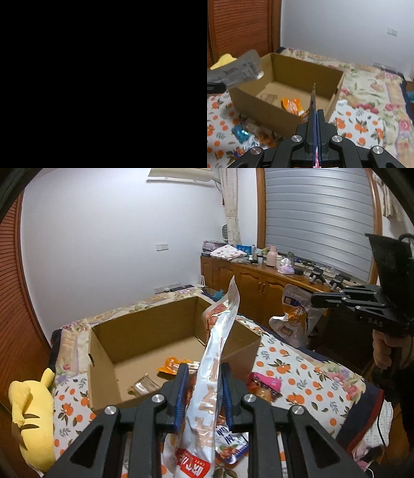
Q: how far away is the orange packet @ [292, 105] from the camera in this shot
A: 428 mm
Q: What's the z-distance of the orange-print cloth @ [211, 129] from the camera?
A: 314 mm
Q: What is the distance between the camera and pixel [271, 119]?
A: 317 mm
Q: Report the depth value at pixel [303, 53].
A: 1512 mm
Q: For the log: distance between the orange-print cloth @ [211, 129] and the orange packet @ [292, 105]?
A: 291 mm
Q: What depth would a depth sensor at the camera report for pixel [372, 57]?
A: 1987 mm
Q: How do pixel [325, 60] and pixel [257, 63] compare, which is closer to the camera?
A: pixel [257, 63]
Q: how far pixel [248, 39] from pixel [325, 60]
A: 862 mm
